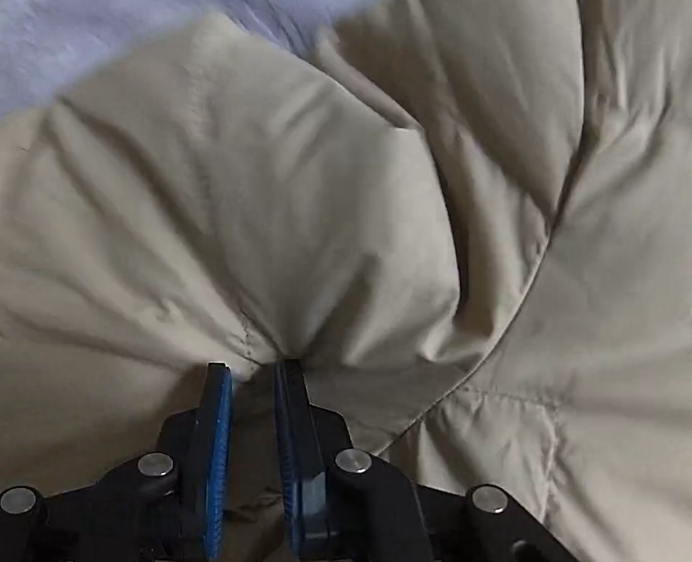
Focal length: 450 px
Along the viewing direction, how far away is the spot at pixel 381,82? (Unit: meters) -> It's 0.146 m away.
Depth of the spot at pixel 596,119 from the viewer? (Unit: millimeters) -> Looks like 134 mm.
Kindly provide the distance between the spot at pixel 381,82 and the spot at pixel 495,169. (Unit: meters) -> That's roughly 0.050 m.
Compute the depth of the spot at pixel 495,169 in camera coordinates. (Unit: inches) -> The spot at pixel 495,169 sits about 5.1 in away.
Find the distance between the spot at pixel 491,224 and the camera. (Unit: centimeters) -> I'd say 12.4 cm.
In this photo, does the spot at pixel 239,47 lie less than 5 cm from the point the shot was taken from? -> No.
